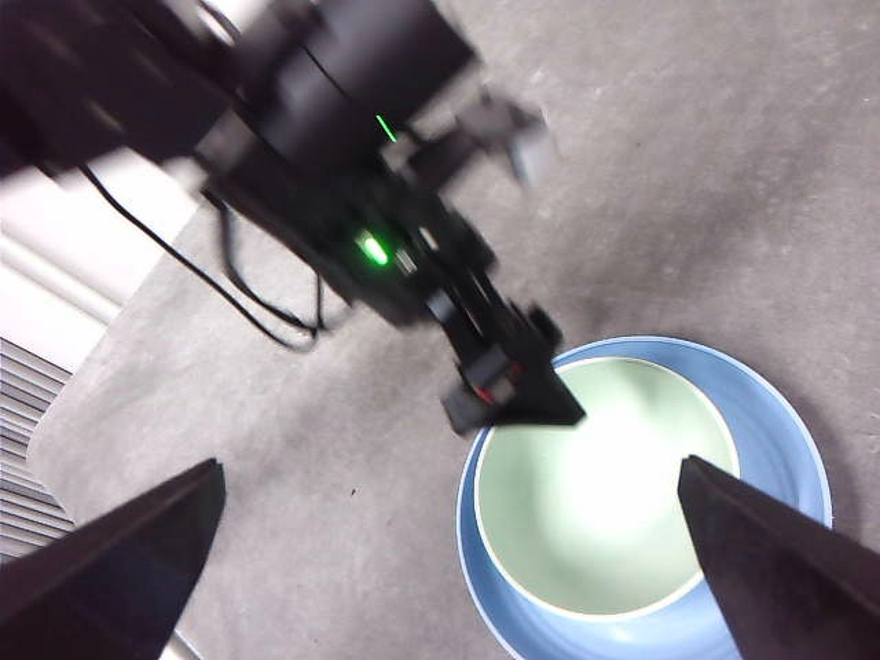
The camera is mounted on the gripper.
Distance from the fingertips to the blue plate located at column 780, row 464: 26.4 centimeters.
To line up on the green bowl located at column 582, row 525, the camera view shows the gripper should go down.
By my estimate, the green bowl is 35.4 centimeters from the camera.
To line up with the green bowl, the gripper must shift right.
